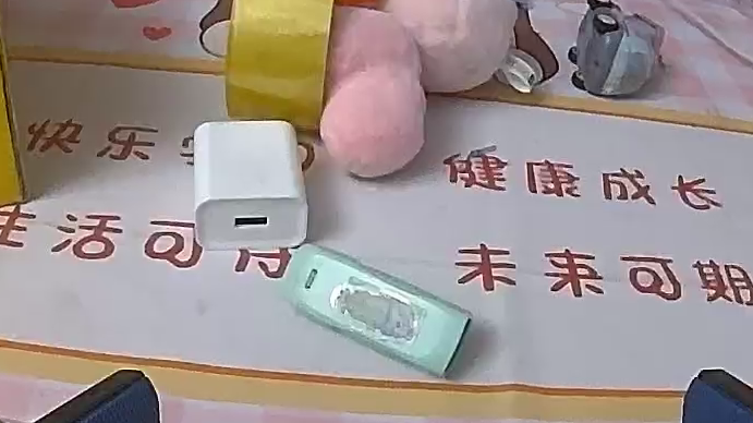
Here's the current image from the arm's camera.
Input: When the pink plush toy is pulled away from the white charger, which side of the pink plush toy goes first, left or right?
Output: right
Input: If this photo were flipped left to right, would the grey figurine appear to the left or right of the pink plush toy?
Output: left
Input: Suppose something hits the grey figurine on the side opposite the white charger. Does the grey figurine move left or right in the image?
Output: left
